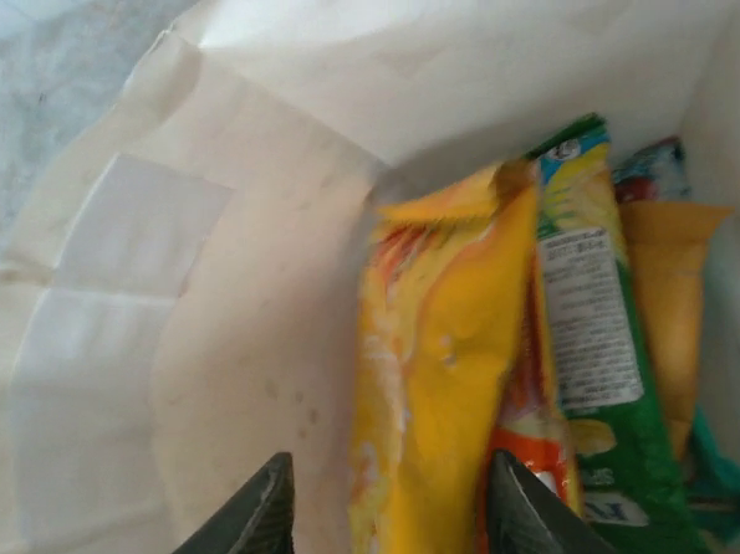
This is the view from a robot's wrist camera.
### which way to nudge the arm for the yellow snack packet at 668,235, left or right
right

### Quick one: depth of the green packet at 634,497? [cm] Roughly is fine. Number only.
15

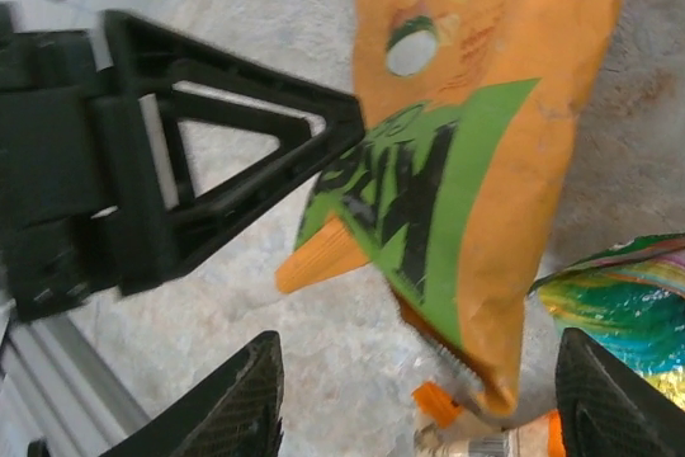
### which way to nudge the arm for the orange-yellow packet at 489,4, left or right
right

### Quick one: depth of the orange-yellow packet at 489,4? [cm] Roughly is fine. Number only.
16

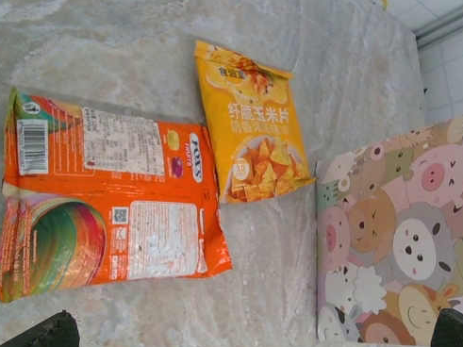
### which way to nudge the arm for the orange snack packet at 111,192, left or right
left

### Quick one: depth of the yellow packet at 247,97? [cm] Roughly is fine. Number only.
37

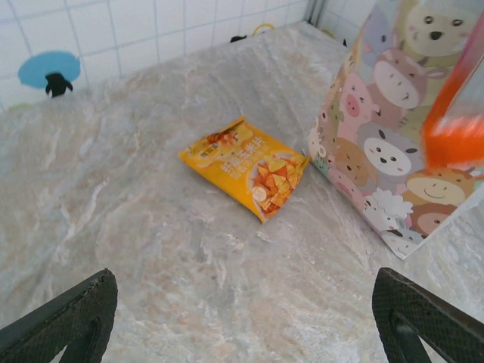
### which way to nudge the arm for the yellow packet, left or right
right

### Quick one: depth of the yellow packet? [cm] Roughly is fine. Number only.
41

